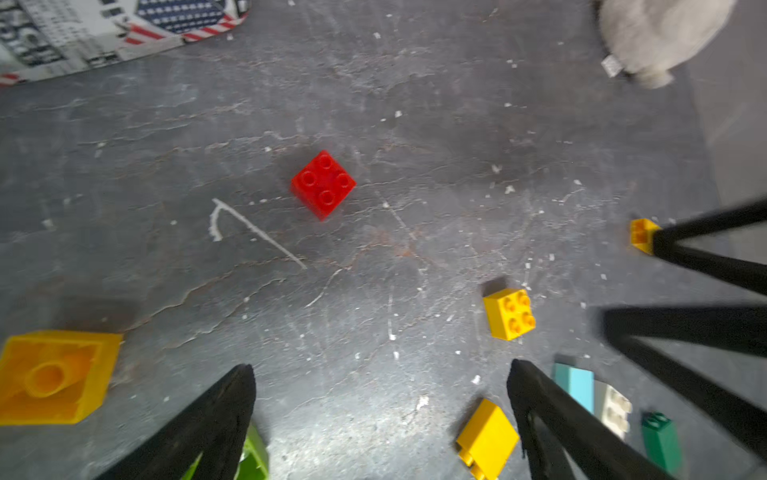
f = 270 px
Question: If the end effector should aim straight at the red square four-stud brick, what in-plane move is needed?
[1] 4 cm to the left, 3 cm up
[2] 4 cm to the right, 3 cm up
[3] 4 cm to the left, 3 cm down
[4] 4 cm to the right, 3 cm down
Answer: 1

